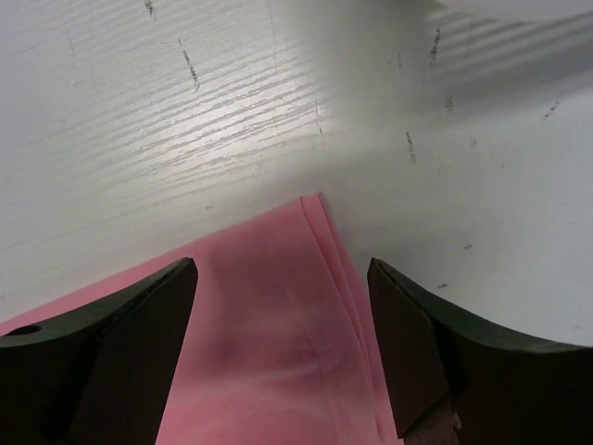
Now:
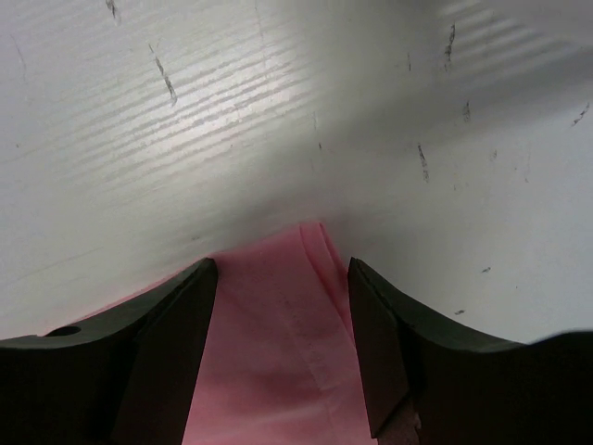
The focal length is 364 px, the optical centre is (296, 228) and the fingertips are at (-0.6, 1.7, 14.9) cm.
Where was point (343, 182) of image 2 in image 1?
[340, 162]
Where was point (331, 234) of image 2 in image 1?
[329, 207]
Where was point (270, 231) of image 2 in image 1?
[274, 202]
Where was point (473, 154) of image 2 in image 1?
[455, 141]
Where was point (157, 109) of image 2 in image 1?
[182, 94]
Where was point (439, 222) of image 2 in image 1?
[425, 201]
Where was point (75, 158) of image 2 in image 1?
[110, 134]
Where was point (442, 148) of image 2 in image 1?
[428, 135]
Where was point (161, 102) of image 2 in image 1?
[186, 88]
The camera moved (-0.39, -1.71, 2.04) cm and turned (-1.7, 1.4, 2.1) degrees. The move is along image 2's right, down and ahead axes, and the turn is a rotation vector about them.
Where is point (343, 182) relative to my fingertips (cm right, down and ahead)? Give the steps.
In image 1: (340, 162)
Lens distortion: small
With the camera's turn undone = (340, 162) rotated by (1.7, -1.4, -2.1) degrees = (329, 150)
Parallax in y = 150 - 182 = -32 px
Pixels from centre = 150 - 228 = -78 px
Depth = (focal length * move down - pixels from centre * move ahead) / parallax = (364 * (-1.71) - (-78) * 2.04) / (-32) = (-622.44 - (-159.12)) / (-32) = -463.32 / (-32) = 14.5 cm
Right of the camera = (x - centre x) * depth / focal length = (343 - 296) * 14.5 / 364 = 1.9 cm
Down from the camera = (y - centre y) * depth / focal length = (182 - 228) * 14.5 / 364 = -1.8 cm
Offset = (right, down, depth) - fingertips = (1.9, -1.8, 14.5) - (-0.6, 1.7, 14.9) = (2.5, -3.5, -0.4) cm
If I closed now, would that point be between the fingertips? no
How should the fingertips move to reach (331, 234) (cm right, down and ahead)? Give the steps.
In image 1: (329, 207)
Lens distortion: small
With the camera's turn undone = (329, 207) rotated by (1.7, -1.4, -2.1) degrees = (319, 195)
Parallax in y = 195 - 234 = -39 px
Pixels from centre = 195 - 228 = -33 px
Depth = (focal length * move down - pixels from centre * move ahead) / parallax = (364 * (-1.71) - (-33) * 2.04) / (-39) = (-622.44 - (-67.32)) / (-39) = -555.12 / (-39) = 14.2 cm
Right of the camera = (x - centre x) * depth / focal length = (331 - 296) * 14.2 / 364 = 1.4 cm
Down from the camera = (y - centre y) * depth / focal length = (234 - 228) * 14.2 / 364 = 0.2 cm
Offset = (right, down, depth) - fingertips = (1.4, 0.2, 14.2) - (-0.6, 1.7, 14.9) = (2.0, -1.5, -0.7) cm
If I closed now, would that point be between the fingertips? maybe
